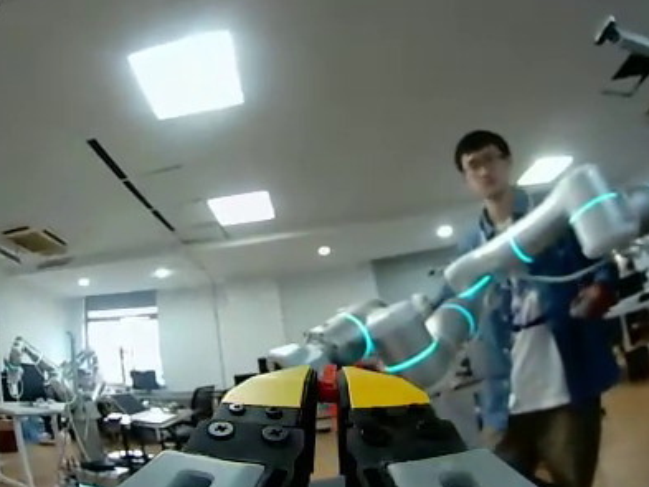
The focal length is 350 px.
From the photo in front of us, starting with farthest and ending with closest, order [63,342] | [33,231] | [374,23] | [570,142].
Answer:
[63,342]
[570,142]
[33,231]
[374,23]

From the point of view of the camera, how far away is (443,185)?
12.537ft

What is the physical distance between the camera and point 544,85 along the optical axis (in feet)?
7.37

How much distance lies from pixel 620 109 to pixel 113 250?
622.4cm

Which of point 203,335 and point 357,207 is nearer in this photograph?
point 357,207

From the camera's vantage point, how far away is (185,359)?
15.933ft

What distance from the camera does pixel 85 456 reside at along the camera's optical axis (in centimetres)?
183.6

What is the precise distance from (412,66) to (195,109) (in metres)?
1.42

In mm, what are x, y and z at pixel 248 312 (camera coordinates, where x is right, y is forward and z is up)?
(-1125, 5056, -1039)

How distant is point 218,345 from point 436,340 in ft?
15.96

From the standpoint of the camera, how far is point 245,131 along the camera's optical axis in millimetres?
2350

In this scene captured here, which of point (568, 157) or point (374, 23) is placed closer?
point (374, 23)

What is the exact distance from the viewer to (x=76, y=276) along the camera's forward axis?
4.10m

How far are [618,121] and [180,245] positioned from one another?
5.55 m

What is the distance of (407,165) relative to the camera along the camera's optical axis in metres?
3.25

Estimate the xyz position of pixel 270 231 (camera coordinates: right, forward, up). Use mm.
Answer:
(-643, 4101, 133)

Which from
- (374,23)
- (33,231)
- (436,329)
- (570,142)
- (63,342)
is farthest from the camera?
(63,342)

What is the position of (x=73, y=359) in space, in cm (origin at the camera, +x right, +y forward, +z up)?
(-215.8, 233.3, -104.1)

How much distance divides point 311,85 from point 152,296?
14.821 feet

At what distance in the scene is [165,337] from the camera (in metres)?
4.96

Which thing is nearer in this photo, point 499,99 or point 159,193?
point 499,99

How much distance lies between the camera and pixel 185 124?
2.15 metres

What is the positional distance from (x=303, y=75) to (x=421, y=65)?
78.1 cm
